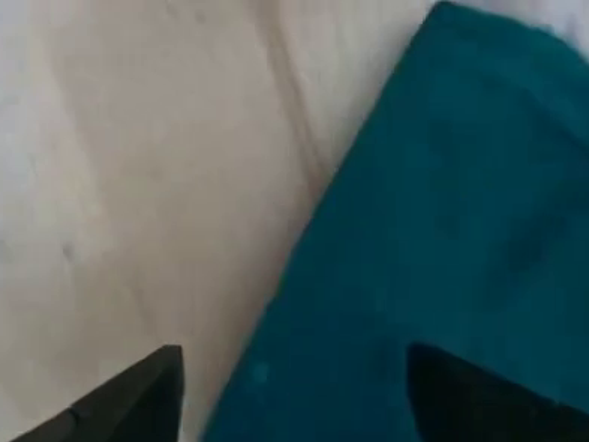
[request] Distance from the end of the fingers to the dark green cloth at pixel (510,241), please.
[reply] About 63 millimetres
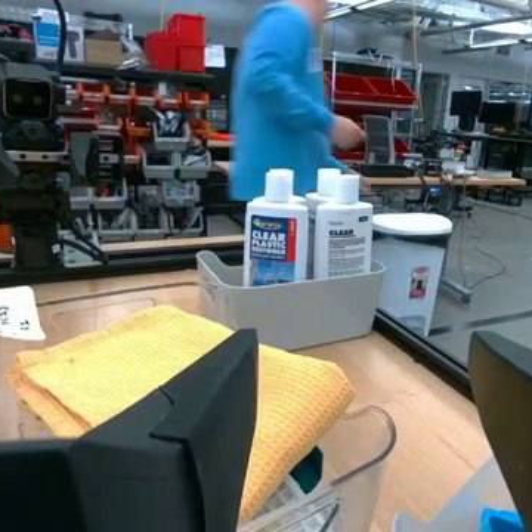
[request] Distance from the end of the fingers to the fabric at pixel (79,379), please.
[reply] About 248 millimetres
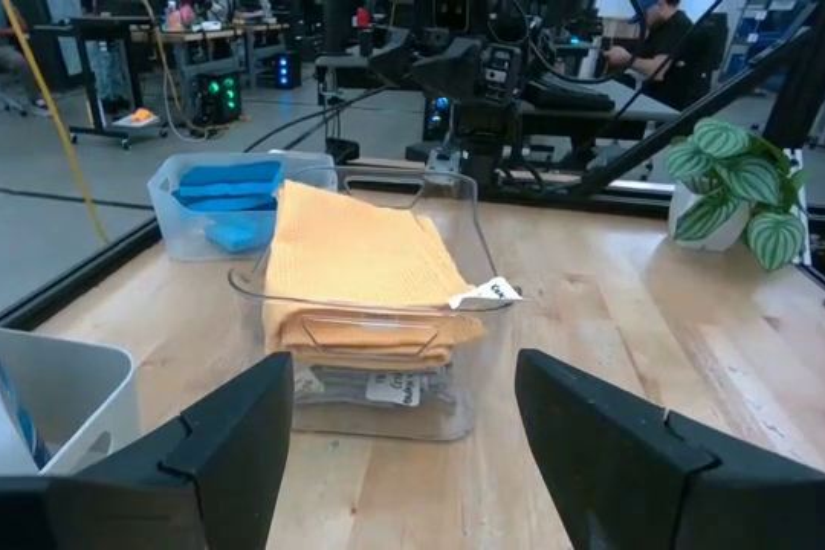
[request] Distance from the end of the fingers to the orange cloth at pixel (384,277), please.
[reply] About 206 millimetres
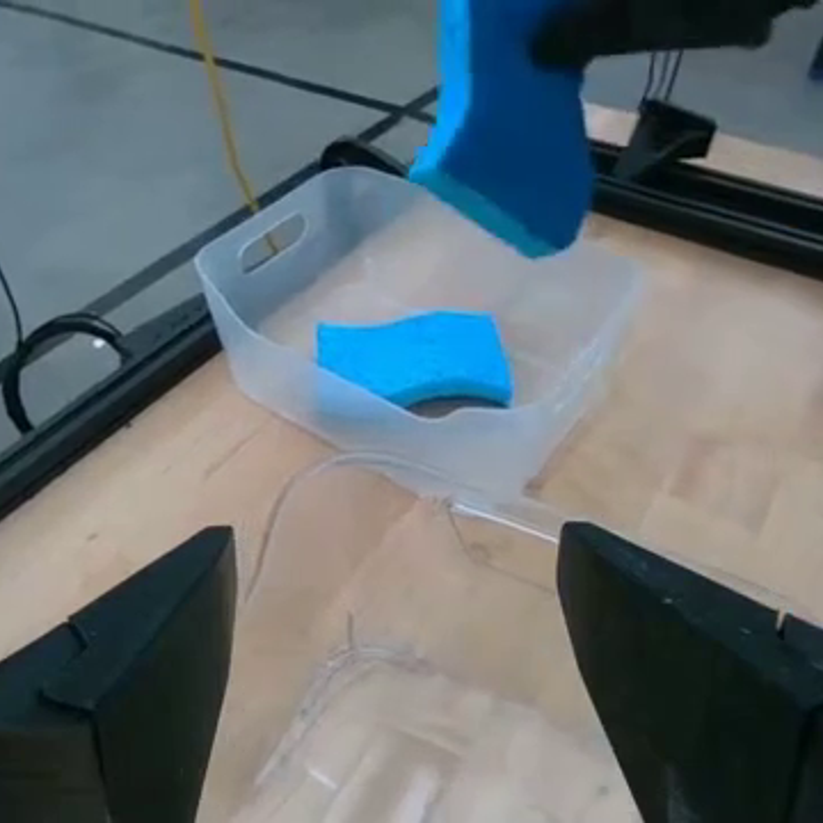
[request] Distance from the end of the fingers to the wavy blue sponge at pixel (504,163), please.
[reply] About 178 millimetres
